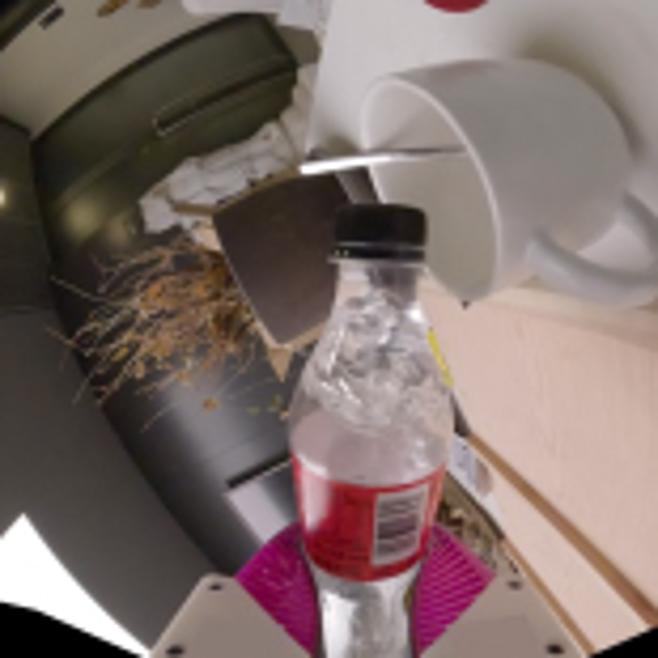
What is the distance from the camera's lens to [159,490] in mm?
2651

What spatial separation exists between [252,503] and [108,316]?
1.91 metres

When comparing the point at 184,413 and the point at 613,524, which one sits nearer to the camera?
the point at 613,524

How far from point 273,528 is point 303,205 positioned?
281.7cm

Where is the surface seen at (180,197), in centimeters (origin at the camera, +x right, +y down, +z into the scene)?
(-91.8, -82.7, 204.7)

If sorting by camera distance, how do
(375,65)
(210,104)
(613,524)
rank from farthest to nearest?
(210,104), (375,65), (613,524)

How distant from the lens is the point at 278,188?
1.538ft

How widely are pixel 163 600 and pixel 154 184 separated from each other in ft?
10.51

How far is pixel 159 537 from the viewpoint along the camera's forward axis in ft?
7.65

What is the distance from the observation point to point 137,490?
8.032 feet

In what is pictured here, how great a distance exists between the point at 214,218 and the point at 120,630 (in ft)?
7.54

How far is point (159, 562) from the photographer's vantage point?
2.14 metres

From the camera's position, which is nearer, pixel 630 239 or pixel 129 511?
pixel 630 239

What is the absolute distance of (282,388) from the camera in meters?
2.66

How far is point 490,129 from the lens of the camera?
0.264 ft

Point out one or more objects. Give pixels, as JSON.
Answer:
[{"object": "black cap", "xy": [384, 227]}]

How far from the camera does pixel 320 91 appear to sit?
421 millimetres

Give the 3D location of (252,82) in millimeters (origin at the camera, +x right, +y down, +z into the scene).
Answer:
(-728, -2204, 2674)
